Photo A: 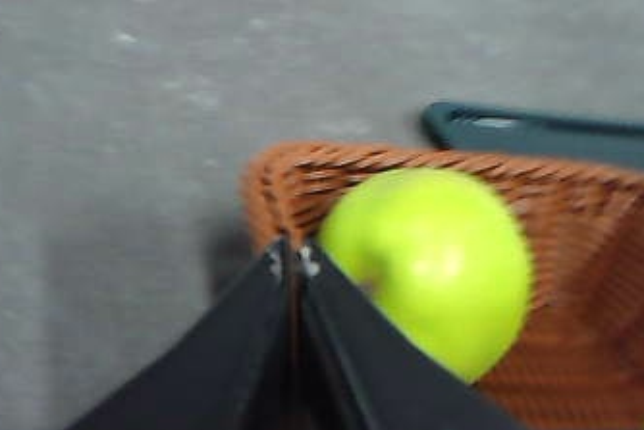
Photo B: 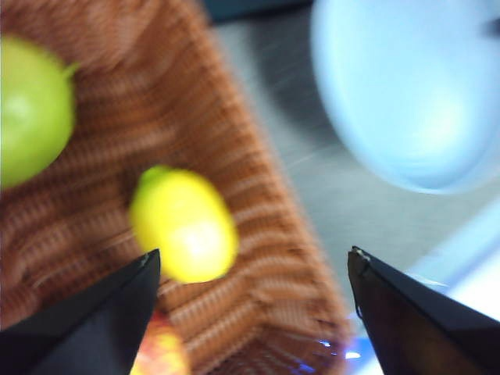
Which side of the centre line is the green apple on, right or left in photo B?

left

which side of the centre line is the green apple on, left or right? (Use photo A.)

right

